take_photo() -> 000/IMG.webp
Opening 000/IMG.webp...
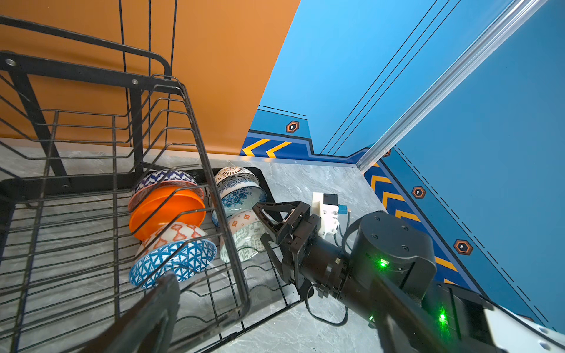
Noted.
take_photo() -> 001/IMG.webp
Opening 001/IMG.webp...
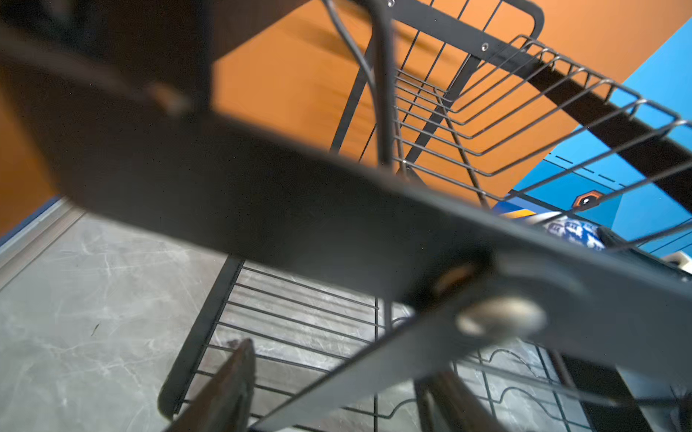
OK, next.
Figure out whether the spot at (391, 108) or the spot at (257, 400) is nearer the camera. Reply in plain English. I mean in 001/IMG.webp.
Going with the spot at (391, 108).
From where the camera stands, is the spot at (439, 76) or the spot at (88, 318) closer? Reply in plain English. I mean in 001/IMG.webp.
That's the spot at (88, 318).
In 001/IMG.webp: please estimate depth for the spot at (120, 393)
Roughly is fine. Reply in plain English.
About 0.18 meters.
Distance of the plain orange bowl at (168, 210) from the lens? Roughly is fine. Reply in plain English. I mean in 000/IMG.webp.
That's 0.30 meters.
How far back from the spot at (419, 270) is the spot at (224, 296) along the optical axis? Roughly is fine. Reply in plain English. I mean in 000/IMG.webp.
The gap is 0.17 meters.
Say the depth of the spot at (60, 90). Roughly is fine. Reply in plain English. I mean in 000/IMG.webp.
0.35 meters or so.
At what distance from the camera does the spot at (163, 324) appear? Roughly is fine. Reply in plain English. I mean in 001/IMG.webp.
That's 0.21 meters.
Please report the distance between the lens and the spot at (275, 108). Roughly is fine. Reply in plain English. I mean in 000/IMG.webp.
The depth is 0.54 meters.
